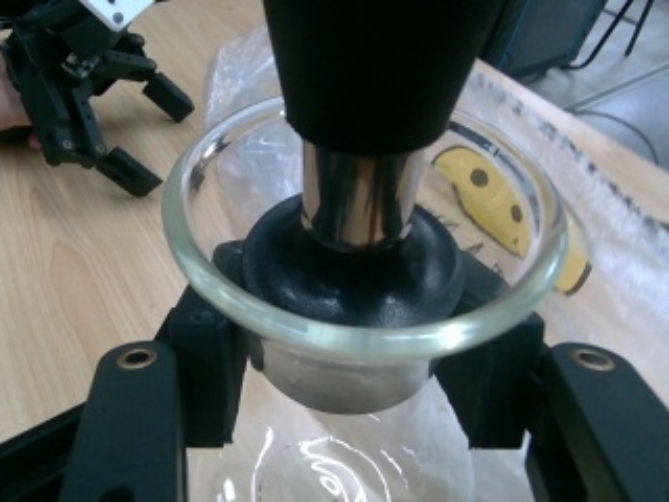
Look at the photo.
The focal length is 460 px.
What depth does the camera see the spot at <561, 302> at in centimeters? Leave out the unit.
30.4
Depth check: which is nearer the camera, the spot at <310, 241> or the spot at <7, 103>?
spot at <310, 241>
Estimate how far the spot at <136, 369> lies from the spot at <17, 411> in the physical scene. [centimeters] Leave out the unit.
21.7
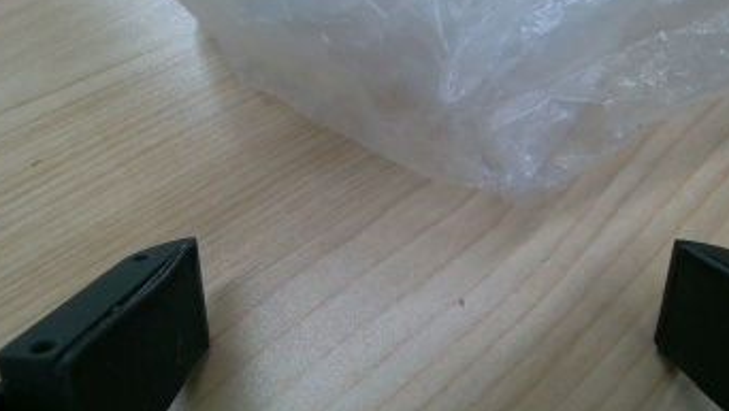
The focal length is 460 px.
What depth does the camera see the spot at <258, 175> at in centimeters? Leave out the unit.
11.7
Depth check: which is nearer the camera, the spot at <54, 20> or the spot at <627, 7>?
spot at <627, 7>
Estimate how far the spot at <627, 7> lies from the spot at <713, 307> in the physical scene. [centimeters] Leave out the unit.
9.1
